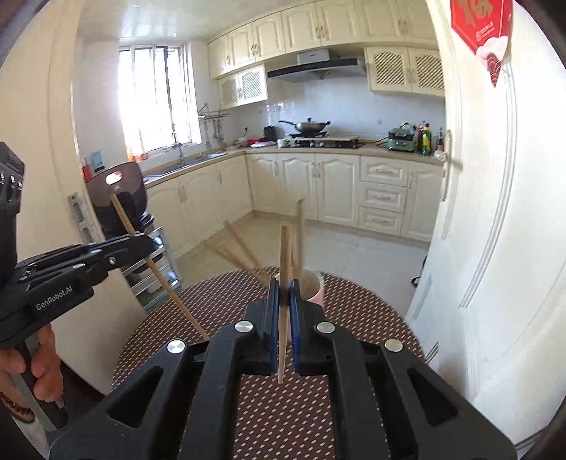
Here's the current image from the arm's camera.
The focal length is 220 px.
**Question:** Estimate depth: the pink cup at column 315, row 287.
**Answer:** Roughly 0.312 meters.

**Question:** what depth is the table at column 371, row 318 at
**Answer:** The camera is 0.345 meters from the table at column 371, row 318.

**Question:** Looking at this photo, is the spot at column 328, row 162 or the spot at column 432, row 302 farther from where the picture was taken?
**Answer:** I think the spot at column 328, row 162.

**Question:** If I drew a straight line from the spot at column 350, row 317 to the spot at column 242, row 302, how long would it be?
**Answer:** It's about 0.211 meters.

